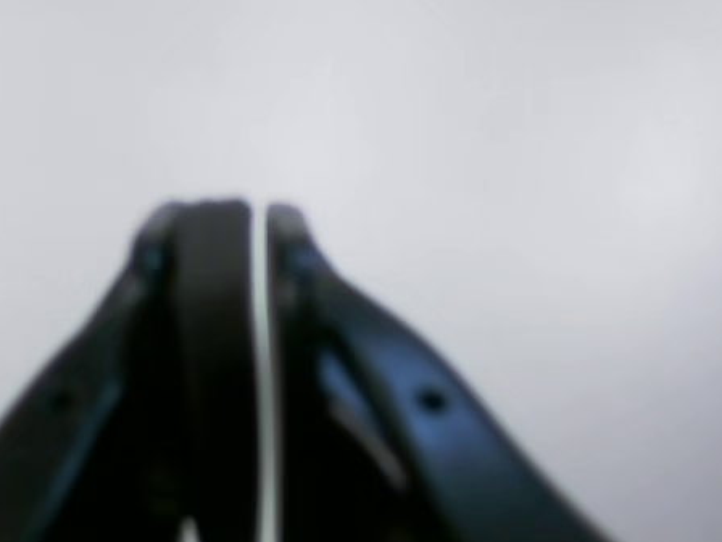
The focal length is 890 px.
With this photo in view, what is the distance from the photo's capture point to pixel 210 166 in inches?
10.02

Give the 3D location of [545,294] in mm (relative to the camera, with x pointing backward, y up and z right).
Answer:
(-273, -8, 54)

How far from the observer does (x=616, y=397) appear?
0.27 metres

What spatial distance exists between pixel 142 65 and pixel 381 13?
3.33 inches

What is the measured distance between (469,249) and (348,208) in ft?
0.13

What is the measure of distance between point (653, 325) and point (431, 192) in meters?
0.08

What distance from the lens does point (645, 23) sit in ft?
1.12

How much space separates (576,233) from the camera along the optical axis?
0.29 m

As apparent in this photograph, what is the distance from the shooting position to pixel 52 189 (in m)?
0.23

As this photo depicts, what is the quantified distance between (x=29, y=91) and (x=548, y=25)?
180 mm

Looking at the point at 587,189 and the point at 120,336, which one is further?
the point at 587,189

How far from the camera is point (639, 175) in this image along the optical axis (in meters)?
0.31

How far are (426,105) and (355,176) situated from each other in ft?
0.13

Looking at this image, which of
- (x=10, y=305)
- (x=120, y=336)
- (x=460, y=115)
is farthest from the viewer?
(x=460, y=115)

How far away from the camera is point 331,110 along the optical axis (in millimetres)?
278

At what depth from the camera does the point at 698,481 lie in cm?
26.2

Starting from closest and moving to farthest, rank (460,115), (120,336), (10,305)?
(120,336), (10,305), (460,115)

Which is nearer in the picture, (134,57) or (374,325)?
(374,325)

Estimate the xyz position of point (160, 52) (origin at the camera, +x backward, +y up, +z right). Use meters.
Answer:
(-0.267, 0.066, -0.061)

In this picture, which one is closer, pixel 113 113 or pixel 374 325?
pixel 374 325

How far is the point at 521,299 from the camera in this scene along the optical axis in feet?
0.88

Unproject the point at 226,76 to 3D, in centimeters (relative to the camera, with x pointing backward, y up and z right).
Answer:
(-27.1, 5.9, -4.2)

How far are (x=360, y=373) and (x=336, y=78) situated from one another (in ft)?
0.69
